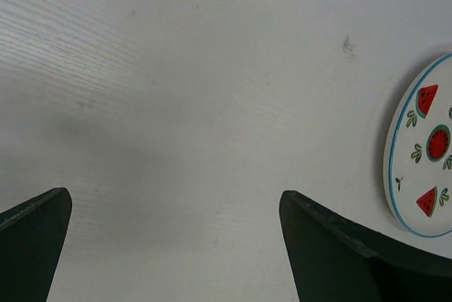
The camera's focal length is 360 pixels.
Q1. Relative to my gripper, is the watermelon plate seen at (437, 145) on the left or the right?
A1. Right.

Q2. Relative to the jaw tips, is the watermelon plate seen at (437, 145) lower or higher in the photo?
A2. Higher.

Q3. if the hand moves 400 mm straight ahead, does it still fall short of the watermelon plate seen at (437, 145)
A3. No.

